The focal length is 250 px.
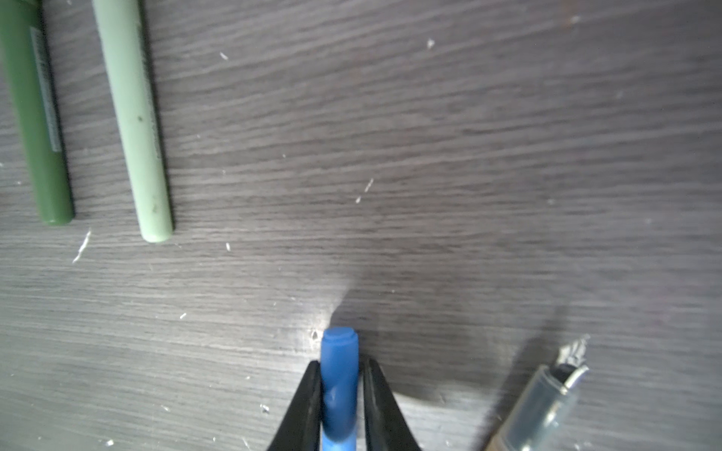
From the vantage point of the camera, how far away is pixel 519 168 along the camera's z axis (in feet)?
0.231

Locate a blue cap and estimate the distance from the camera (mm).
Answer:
[339,375], 81 mm

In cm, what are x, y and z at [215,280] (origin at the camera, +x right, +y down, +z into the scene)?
(-5.4, 2.0, 10.5)

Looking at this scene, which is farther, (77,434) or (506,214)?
(77,434)

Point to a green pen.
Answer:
(35,117)

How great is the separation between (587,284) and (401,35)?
0.278 ft

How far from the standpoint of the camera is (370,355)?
94mm

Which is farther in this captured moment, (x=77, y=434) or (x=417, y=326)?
(x=77, y=434)

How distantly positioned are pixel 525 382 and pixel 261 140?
0.380ft

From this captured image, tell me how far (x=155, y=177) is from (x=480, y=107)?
4.40 inches

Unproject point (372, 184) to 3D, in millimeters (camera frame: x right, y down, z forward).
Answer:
(9, -13, 81)

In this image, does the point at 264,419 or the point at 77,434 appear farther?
the point at 77,434

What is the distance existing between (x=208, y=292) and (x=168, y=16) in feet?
0.315

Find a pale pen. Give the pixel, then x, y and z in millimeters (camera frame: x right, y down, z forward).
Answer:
(132, 117), at (-74, -36, 88)

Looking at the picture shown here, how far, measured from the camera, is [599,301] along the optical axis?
2.84 inches

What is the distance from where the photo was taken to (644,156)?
6.3cm

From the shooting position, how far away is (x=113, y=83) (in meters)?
0.086

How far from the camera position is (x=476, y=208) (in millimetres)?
75

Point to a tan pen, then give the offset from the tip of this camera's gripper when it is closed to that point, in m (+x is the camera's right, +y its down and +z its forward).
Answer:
(539, 406), offset (0.060, 0.000, -0.017)

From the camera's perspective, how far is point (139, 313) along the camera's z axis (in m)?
0.121

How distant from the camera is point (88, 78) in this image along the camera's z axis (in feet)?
0.329
